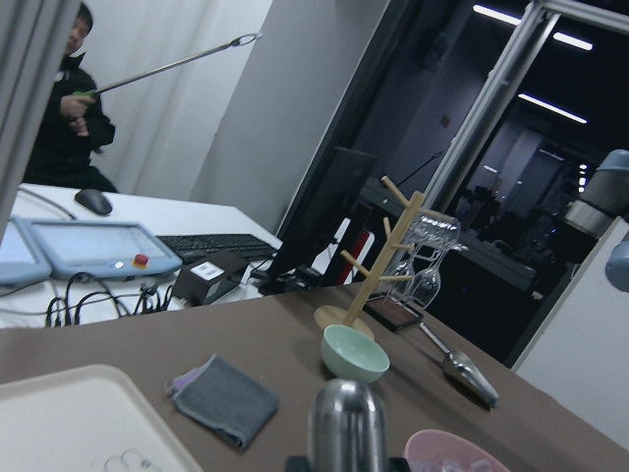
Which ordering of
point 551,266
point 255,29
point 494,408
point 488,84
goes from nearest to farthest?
1. point 551,266
2. point 494,408
3. point 488,84
4. point 255,29

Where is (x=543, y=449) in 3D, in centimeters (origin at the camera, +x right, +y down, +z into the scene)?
(46.0, 42.6, 91.9)

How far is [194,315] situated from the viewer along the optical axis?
2.584ft

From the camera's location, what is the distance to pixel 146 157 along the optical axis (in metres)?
2.474

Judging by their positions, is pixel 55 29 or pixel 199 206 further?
pixel 199 206

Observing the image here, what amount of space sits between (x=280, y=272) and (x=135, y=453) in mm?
602

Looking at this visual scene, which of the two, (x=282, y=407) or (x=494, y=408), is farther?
(x=494, y=408)

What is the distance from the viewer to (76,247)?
964mm

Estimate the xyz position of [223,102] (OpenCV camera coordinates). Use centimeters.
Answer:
(-45.0, -66.9, 225.1)

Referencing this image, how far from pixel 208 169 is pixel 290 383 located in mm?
1808

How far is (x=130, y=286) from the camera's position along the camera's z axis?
3.127ft

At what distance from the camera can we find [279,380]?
731mm

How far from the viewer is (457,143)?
133.5 cm

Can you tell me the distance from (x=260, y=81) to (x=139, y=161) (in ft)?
2.631

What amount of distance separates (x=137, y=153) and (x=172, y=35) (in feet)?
2.107

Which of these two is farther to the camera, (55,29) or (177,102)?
(177,102)

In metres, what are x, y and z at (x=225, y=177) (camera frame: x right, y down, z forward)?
(-0.489, -0.335, 2.499)

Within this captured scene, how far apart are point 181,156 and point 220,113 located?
32.3 cm

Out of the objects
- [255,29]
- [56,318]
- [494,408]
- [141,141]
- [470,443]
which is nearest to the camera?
[470,443]

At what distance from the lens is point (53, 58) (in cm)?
39.4

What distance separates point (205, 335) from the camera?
2.449ft

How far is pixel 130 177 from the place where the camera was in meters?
2.525

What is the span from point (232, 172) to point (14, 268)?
1774 mm
